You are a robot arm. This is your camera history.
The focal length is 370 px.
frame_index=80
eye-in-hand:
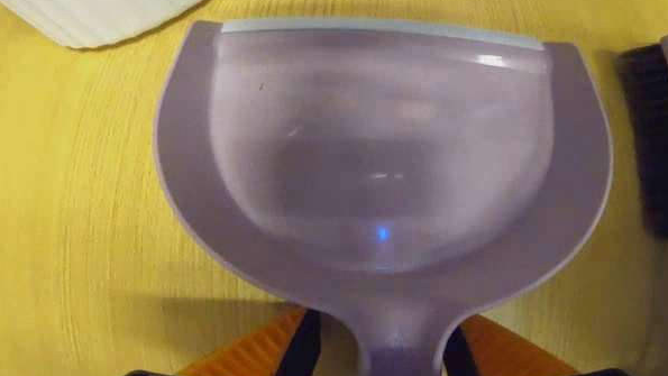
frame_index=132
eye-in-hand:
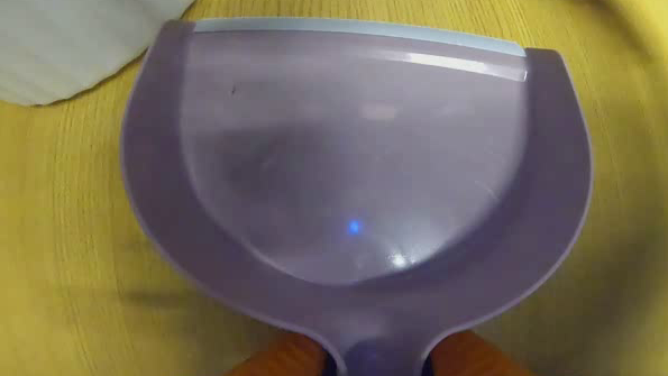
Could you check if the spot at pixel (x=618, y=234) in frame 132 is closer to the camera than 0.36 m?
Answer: Yes.
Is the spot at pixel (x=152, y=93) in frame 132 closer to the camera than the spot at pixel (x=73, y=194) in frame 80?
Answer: Yes.
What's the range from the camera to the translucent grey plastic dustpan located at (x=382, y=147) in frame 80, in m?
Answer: Roughly 0.160 m.
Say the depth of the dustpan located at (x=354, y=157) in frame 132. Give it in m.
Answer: Roughly 0.158 m.
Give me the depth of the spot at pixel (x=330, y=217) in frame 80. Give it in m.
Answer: Roughly 0.156 m.
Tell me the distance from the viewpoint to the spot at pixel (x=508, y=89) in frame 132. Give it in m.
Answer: Roughly 0.161 m.
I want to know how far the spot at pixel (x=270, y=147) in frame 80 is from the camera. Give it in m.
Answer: Roughly 0.161 m.
